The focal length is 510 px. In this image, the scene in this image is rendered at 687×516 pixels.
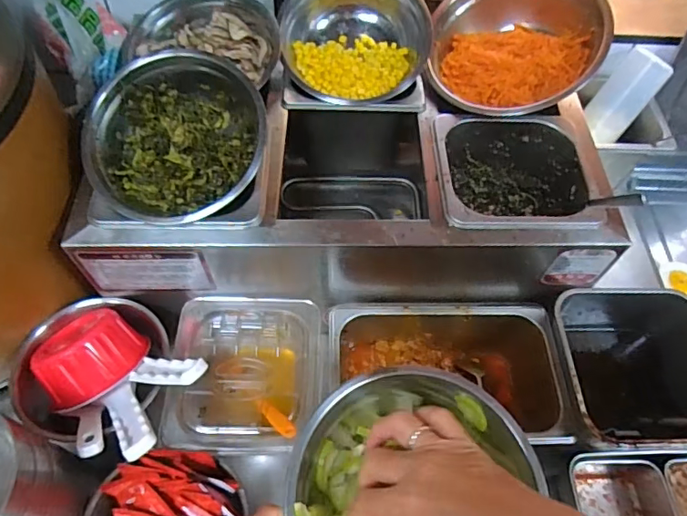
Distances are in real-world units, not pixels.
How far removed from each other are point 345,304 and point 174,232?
0.21 meters

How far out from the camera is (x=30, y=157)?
0.49 meters

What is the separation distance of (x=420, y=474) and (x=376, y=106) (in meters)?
0.45

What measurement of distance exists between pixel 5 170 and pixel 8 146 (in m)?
0.02

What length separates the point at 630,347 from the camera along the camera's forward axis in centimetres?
66.4

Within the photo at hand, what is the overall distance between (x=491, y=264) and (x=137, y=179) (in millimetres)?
427

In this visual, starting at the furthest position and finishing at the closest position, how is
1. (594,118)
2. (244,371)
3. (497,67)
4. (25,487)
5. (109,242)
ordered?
1. (594,118)
2. (497,67)
3. (244,371)
4. (109,242)
5. (25,487)

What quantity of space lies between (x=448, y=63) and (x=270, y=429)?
0.49 metres

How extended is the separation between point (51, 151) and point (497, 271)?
0.52m

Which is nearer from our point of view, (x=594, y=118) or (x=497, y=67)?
(x=497, y=67)

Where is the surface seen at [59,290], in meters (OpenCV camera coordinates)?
(-0.311, 0.036, 0.566)

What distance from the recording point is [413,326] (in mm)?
616

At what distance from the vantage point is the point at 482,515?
292 millimetres

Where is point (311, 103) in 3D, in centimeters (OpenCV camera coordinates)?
(-3.8, -18.5, 61.5)

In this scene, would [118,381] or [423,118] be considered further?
[423,118]

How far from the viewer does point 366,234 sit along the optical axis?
1.694 feet

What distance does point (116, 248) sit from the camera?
0.51 meters

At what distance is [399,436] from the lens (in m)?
0.35

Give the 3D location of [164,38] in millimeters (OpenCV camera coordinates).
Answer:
(-224, -275, 649)

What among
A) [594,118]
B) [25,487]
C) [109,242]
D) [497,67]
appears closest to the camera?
[25,487]

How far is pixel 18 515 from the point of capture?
0.39 m

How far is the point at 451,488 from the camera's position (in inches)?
12.04

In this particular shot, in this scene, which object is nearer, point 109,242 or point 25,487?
point 25,487
